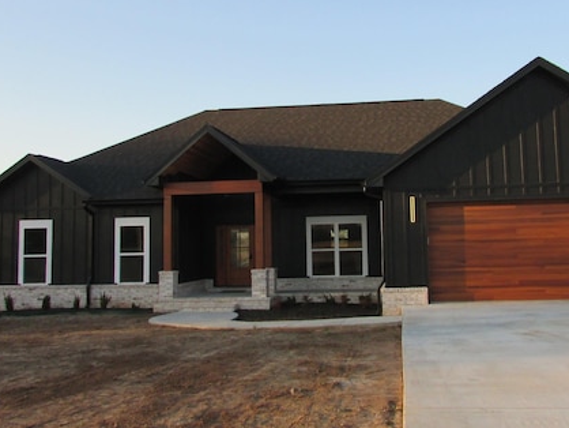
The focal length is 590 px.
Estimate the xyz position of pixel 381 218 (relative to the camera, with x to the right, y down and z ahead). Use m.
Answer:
(2.36, 0.11, 14.17)

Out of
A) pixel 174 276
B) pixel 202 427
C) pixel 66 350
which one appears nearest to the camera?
pixel 202 427

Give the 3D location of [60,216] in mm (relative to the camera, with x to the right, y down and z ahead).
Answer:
(-6206, 38, 17031)

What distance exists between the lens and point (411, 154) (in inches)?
496

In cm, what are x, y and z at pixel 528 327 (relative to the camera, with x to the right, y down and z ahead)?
(384, 179, 909)

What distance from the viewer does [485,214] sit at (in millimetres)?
12544

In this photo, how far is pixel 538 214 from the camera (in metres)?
12.4

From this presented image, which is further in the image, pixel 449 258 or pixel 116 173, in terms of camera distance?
pixel 116 173

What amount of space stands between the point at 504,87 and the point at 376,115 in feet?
23.1

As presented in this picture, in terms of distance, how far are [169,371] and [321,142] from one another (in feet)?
35.0

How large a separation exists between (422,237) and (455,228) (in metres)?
0.76

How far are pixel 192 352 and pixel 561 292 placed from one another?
7810 millimetres

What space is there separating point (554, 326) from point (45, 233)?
536 inches

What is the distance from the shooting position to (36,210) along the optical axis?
1721 centimetres

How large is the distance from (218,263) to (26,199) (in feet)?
18.5

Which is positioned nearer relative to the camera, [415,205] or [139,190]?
[415,205]

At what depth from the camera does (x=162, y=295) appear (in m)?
15.4

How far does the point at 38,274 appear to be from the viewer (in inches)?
676

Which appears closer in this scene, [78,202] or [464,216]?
[464,216]

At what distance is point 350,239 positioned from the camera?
16078mm

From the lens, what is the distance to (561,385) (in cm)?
561

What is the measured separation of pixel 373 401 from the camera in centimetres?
603

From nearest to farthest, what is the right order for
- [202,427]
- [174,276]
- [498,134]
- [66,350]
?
[202,427], [66,350], [498,134], [174,276]
